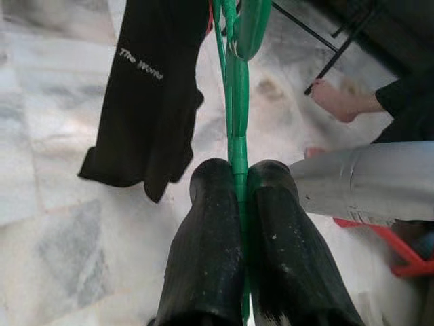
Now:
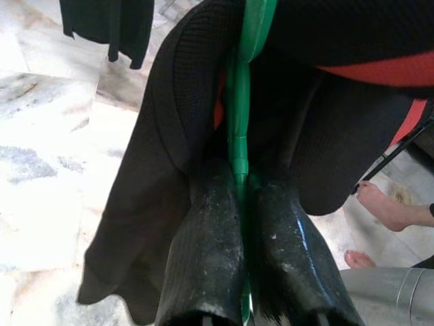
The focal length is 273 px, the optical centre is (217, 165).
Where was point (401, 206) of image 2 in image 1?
[352, 98]
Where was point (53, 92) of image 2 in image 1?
out of view
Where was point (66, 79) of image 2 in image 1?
out of view
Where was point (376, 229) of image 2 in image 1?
[330, 124]
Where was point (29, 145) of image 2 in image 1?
out of view
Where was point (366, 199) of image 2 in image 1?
[320, 97]
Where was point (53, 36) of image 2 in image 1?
out of view
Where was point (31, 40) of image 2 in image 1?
out of view
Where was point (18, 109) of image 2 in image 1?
out of view
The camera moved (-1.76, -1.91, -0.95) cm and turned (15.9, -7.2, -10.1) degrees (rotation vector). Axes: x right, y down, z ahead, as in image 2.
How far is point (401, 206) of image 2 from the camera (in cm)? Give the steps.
Match in image 1: (352, 98)
Lens distortion: small
With the camera's turn undone = (352, 98) rotated by (-15.9, 7.2, 10.1) degrees = (399, 202)
Disparity in y = 202 - 206 = -4 px, too small to triangulate
Depth by eye: about 87.2 cm
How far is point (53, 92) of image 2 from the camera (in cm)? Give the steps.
Match in image 1: out of view, so can't triangulate
Depth by eye: about 93.9 cm
